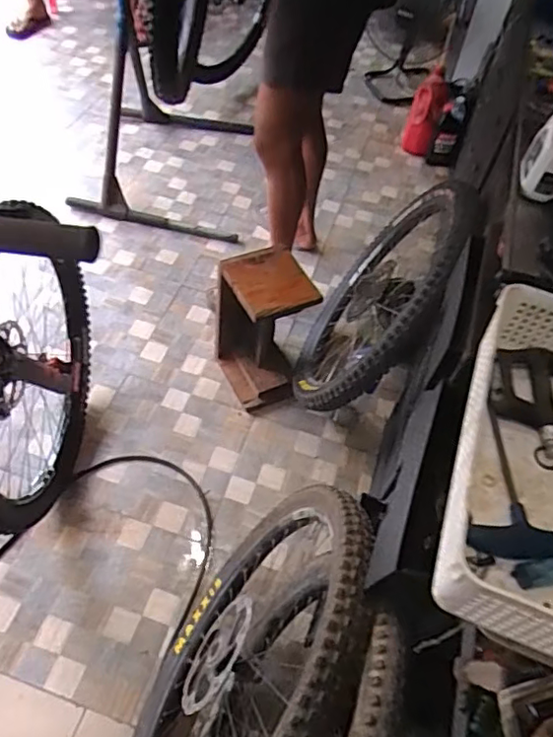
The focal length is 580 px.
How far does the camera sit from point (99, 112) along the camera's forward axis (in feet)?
7.348

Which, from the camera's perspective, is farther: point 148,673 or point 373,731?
point 148,673

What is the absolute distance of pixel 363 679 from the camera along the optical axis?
27.92 inches

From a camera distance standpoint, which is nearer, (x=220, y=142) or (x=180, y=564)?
(x=180, y=564)

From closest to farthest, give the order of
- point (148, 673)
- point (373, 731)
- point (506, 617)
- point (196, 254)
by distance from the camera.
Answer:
point (506, 617) → point (373, 731) → point (148, 673) → point (196, 254)

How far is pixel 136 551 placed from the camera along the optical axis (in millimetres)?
1387

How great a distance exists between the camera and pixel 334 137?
2.404 m

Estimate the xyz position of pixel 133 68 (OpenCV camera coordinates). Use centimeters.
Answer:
(-54.5, -114.4, 219.3)

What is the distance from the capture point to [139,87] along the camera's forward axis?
7.431 ft

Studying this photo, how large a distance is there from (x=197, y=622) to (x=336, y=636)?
1.931 ft

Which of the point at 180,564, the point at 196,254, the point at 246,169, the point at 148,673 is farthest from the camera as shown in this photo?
the point at 246,169

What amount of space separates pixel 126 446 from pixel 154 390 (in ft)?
0.630

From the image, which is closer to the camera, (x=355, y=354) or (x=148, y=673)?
(x=148, y=673)

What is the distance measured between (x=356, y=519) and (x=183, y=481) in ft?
2.292

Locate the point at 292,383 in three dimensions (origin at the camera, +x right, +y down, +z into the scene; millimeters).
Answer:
(44, 41, 1633)

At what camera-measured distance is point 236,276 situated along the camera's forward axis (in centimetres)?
139.7

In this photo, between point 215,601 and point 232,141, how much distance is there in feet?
5.654

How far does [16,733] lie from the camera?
1149 mm

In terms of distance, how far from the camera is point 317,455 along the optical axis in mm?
1582

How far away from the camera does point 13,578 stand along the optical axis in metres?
1.309

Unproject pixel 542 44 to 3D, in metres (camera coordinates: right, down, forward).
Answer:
(0.583, -0.709, 1.270)

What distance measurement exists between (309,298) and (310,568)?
2.004 ft

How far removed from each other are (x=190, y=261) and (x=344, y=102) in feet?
4.025
